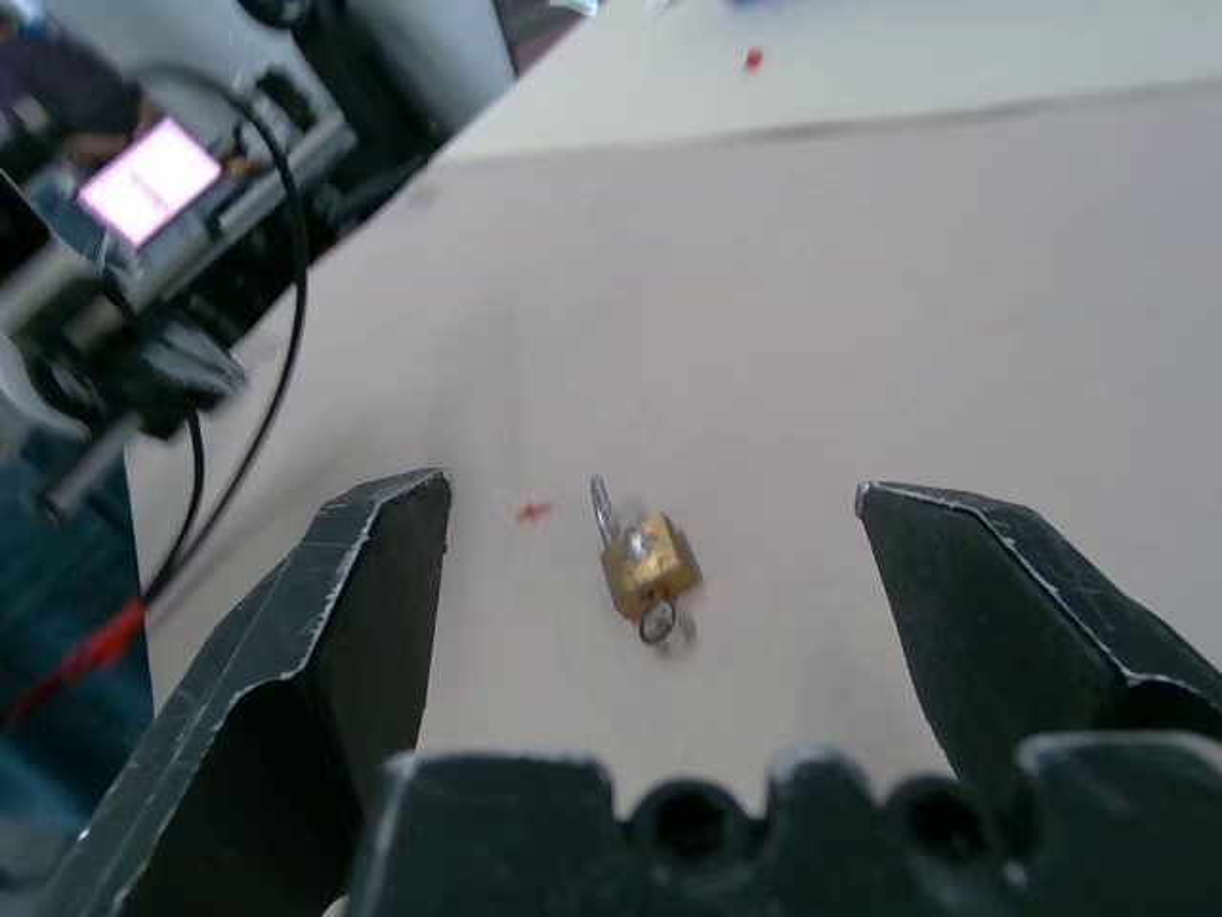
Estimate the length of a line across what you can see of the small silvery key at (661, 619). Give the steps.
Actual size ≈ 1.2 cm
Endpoints: (642, 639), (674, 606)
Apparent size = sqrt((674 - 642)^2 + (639 - 606)^2) = 46 px
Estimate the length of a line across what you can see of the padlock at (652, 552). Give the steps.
Actual size ≈ 2.5 cm
Endpoints: (604, 566), (688, 542)
Apparent size = sqrt((688 - 604)^2 + (566 - 542)^2) = 87 px
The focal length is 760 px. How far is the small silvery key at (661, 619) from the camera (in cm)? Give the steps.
Depth = focal length * actual size / apparent size = 760 * 1.2 / 46 = 19.8 cm
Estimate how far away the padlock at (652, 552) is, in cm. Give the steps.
Depth = focal length * actual size / apparent size = 760 * 2.5 / 87 = 21.8 cm
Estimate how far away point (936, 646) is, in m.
0.08
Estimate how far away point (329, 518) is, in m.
0.07
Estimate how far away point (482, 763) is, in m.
0.05
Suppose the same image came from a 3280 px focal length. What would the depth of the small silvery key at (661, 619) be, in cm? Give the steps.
Depth = focal length * actual size / apparent size = 3280 * 1.2 / 46 = 85.6 cm
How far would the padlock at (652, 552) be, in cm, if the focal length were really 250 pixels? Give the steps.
Depth = focal length * actual size / apparent size = 250 * 2.5 / 87 = 7.2 cm
